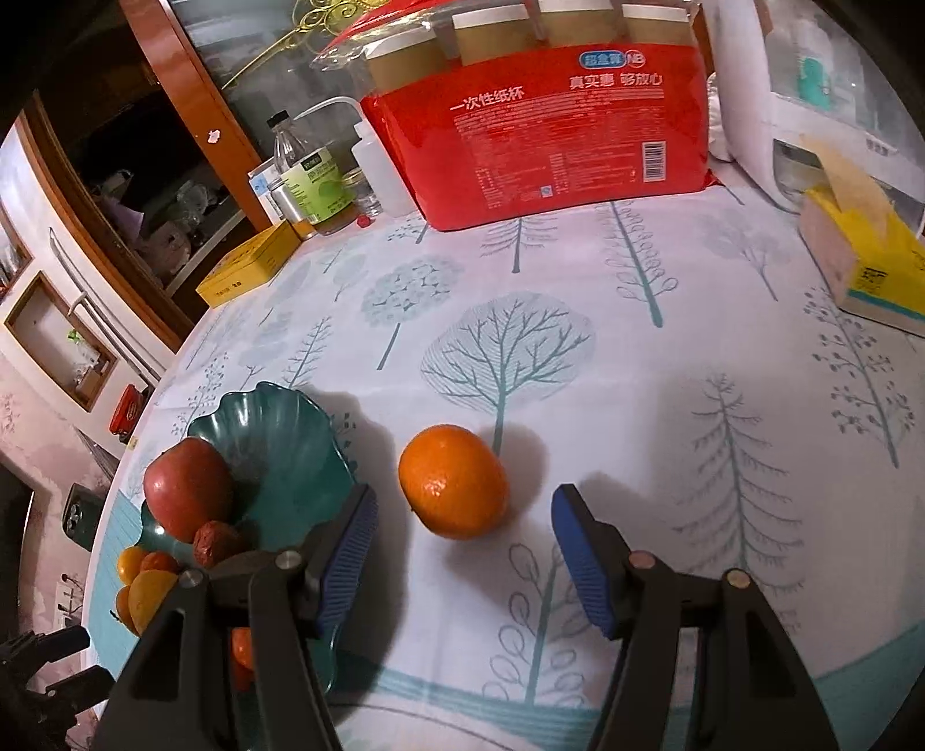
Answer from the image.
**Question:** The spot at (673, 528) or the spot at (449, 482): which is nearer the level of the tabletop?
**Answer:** spot at (673, 528)

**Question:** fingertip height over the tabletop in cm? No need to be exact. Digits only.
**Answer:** 2

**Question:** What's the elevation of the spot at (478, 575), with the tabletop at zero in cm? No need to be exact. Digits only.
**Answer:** 0

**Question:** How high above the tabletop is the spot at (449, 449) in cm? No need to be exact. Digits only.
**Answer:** 4

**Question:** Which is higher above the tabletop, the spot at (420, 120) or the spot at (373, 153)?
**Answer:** spot at (420, 120)

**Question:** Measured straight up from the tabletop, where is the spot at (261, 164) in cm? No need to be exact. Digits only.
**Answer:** 15

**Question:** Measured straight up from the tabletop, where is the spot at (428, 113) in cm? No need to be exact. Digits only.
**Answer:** 12

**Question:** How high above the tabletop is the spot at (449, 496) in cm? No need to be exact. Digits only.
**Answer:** 4

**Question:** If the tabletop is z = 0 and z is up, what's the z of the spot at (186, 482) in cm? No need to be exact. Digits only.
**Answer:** 5

